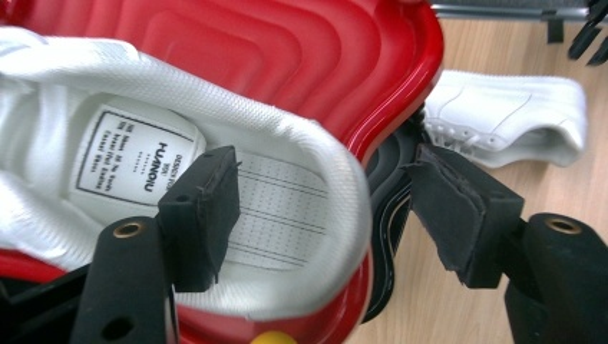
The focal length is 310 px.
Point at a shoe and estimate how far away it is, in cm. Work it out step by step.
Position in the image: (505, 119)
Edge pixels: (502, 164), (508, 76)
Apparent size = √((508 − 502)² + (164 − 76)²) = 88 px
Real size ≈ 11.6 cm
Distance = focal length × real size ÷ apparent size = 310 × 11.6 ÷ 88 = 40.9 cm
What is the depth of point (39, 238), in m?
0.13
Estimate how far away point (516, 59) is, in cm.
49.0
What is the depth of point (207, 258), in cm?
7.9
